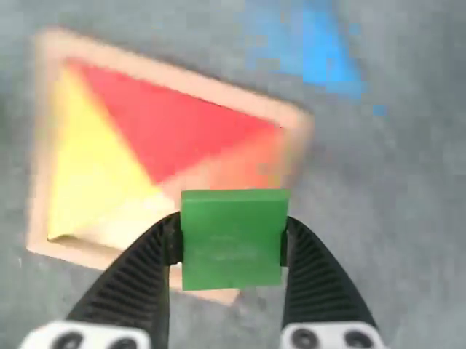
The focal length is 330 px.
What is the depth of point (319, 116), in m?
0.174
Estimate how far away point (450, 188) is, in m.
0.191
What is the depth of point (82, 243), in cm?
19.6
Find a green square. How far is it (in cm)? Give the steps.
Position in the image: (231, 218)
Endpoints: (234, 189), (236, 287)
Size in the image = √((236 - 234)² + (287 - 189)²) = 98 px
Real size ≈ 3.9 cm
Distance = focal length × real size / size in the image = 330 × 3.9 / 98 = 13.1 cm
